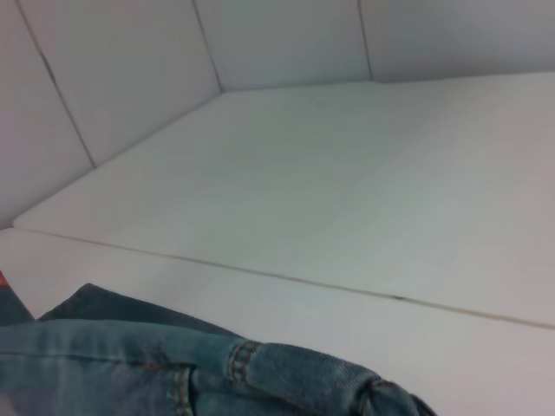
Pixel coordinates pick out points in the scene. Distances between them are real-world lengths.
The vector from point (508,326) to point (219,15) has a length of 0.970 metres.
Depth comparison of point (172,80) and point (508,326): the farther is point (172,80).
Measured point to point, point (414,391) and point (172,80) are 0.928 metres apart.
